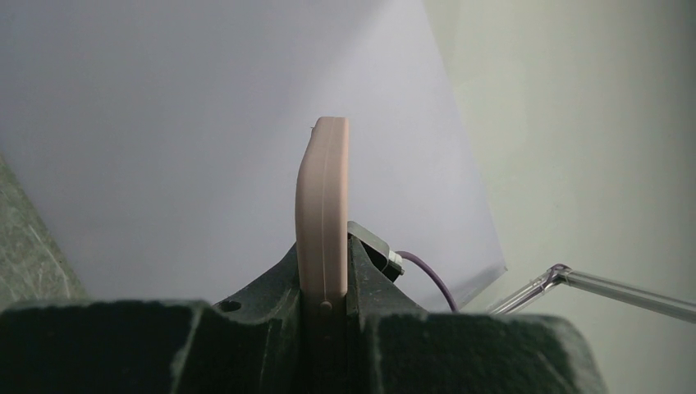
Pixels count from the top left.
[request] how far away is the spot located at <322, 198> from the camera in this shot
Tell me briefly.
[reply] About 8.3 cm.
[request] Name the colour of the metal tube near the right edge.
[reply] Shiny silver
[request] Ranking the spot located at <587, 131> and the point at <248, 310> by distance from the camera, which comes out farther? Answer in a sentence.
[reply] The spot located at <587, 131> is the farther one.
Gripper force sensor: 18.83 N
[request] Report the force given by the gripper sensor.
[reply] The gripper force sensor reads 18.83 N.
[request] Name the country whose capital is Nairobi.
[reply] Nairobi is the capital of Kenya.
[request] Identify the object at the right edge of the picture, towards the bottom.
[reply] It is a bent, shiny metal tube.
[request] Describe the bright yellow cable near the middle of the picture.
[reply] The cable is dark purplish, not yellow.
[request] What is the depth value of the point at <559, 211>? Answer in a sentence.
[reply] That's 106.4 cm.
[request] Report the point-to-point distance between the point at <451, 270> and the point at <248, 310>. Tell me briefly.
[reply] Best guess: 89.1 cm.
